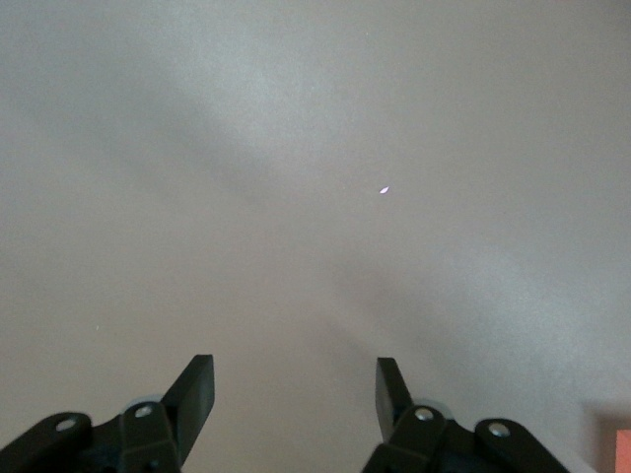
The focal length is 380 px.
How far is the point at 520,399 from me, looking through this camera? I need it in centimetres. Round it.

I'd estimate 37 cm.

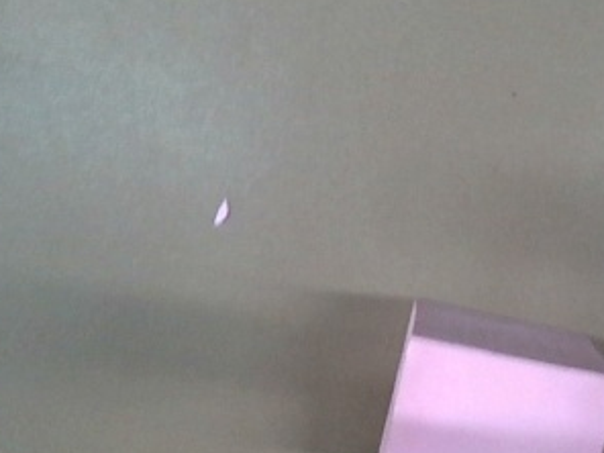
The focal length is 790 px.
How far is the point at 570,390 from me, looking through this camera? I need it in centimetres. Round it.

I'd estimate 22 cm.

